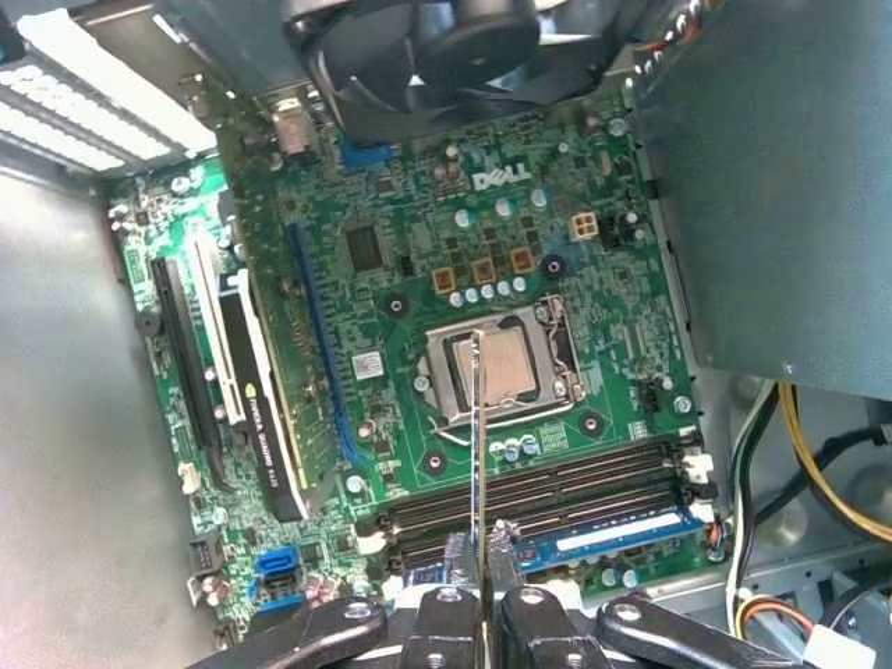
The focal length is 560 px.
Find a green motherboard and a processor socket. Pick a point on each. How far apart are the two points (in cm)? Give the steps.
Green motherboard: pixel (364, 258), depth ≈ 25.6 cm
Processor socket: pixel (531, 365), depth ≈ 25.2 cm
Offset in the image plane ≈ 9.1 cm
Depth offset = 25.6 − 25.2 = 0.4 cm
Straight-line distance = √(offset in the image plane² + depth offset²) = √(9.1² + 0.4²) = 9.1 cm
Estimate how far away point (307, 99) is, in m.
0.23
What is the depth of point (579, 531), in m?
0.25
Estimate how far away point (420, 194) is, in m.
0.26
